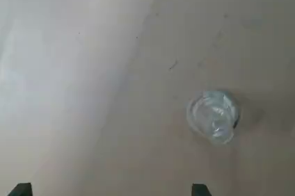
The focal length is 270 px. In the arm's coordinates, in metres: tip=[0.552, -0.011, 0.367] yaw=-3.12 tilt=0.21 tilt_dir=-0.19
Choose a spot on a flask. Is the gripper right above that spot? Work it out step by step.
Flask: pixel (213, 115)
Spot straight below the gripper: (163, 106)
Gap right in the picture ≈ 0.092 m
Gap up in the picture ≈ -0.015 m
Picture right, in the arm's axes = (cos(yaw), sin(yaw)) = (cos(-3.12), sin(-3.12)) = (-1.000, -0.022)
Picture up, in the arm's axes = (-sin(yaw), cos(yaw)) = (0.022, -1.000)
Move = gap right × picture right + gap up × picture up = 0.092 × (-1.000, -0.022) + (-0.015) × (0.022, -1.000) = (-0.092, 0.013) m
New position = tip + move = (0.552, -0.011) + (-0.092, 0.013) = (0.460, 0.002) m
Length of the move = √((-0.092)² + 0.013²) = 0.093 m
Lined up (within 0.02 m)? 0.093 ≥ 0.02, so no
